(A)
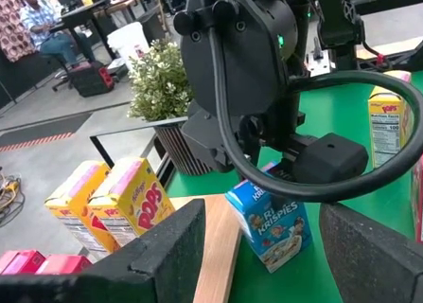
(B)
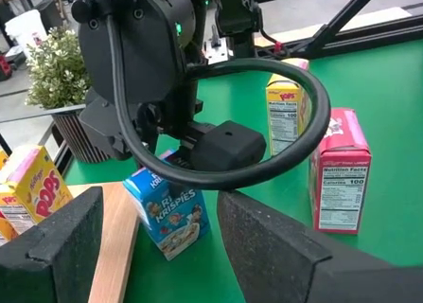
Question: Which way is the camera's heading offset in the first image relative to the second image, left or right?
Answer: Left

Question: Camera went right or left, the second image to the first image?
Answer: Left

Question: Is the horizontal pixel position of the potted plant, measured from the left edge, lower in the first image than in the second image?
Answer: No

